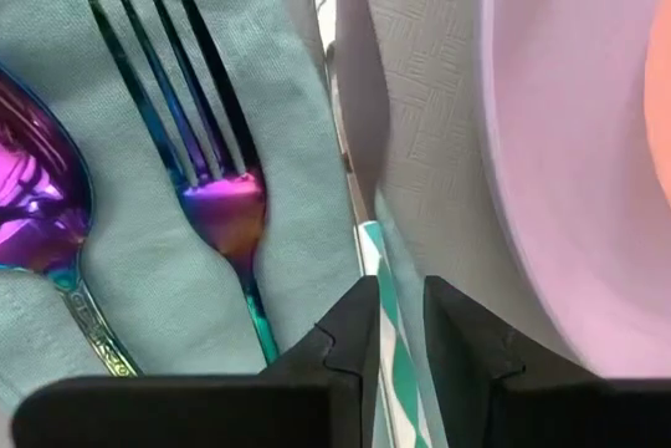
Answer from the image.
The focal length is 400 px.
What is the up/down distance the TCP must travel in the tool frame to align with the iridescent spoon @ x=31, y=204? 0.026 m up
In the wrist image, what vertical offset does the fork @ x=221, y=198 have from the end effector's pointing axis? 0.024 m up
Can you tell which is nearer the fingertips, the knife @ x=395, y=368 or the teal napkin @ x=160, y=279? the knife
For alignment with the iridescent spoon @ x=31, y=204, what lateral step should the arm take? 0.096 m left
how far in front of the tool tip is the fork @ x=221, y=198, along the approach about 0.014 m
Would lining up on the fork @ x=221, y=198 mean heading right? Answer yes or no. no
